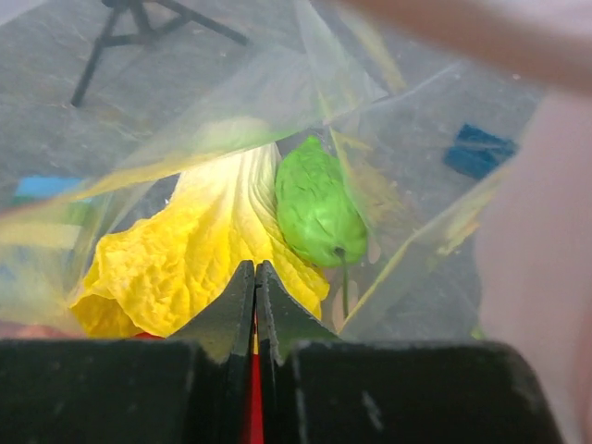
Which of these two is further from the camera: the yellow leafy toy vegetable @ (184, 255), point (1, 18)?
point (1, 18)
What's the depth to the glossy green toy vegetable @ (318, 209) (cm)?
19.6cm
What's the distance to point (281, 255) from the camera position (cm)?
20.1cm
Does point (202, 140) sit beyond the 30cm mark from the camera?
yes
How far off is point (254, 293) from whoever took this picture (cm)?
10.9cm
